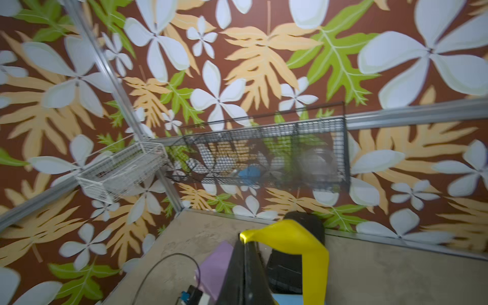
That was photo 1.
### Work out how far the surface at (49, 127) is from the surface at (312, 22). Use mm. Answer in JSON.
{"value_mm": 827}

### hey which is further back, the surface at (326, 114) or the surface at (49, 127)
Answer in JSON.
{"value": "surface at (49, 127)"}

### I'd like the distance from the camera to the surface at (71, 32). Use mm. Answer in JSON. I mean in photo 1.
{"value_mm": 614}

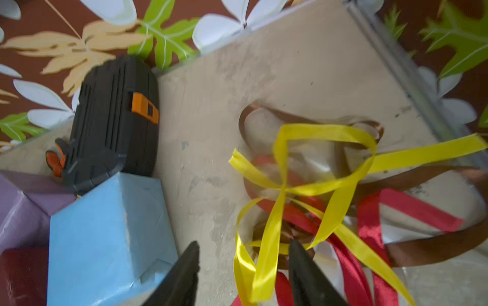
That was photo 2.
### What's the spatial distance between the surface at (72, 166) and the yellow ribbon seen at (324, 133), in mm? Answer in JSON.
{"value_mm": 399}

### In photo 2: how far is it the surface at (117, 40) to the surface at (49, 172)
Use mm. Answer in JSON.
{"value_mm": 330}

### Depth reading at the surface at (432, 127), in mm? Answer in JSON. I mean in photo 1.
{"value_mm": 383}

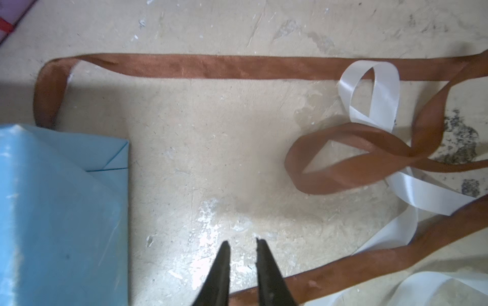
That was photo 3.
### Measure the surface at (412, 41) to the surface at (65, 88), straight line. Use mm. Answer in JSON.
{"value_mm": 337}

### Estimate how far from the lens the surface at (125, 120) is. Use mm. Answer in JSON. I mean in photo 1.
{"value_mm": 769}

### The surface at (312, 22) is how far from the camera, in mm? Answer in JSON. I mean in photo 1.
{"value_mm": 375}

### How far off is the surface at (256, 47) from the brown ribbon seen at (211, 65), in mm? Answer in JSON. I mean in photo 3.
{"value_mm": 47}

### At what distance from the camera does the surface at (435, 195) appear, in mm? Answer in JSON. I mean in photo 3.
{"value_mm": 139}

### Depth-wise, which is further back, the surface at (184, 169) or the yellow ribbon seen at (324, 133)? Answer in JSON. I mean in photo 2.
{"value": "surface at (184, 169)"}

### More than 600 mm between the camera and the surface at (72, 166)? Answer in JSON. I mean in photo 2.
{"value": false}

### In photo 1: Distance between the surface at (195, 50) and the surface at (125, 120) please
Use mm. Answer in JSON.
{"value_mm": 489}

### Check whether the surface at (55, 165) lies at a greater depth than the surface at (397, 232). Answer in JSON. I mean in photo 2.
{"value": true}

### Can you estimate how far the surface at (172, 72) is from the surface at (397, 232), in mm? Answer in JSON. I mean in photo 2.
{"value_mm": 449}

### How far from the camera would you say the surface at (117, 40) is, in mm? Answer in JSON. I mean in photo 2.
{"value_mm": 346}

